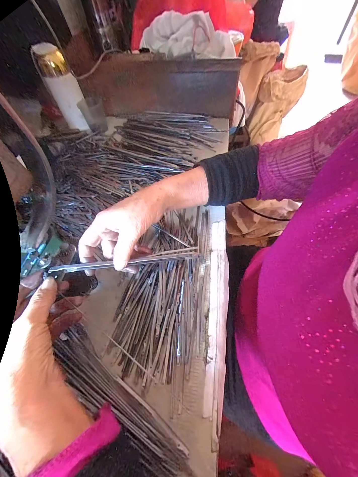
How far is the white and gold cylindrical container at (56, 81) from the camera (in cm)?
42.6
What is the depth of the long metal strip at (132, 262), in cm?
24.4
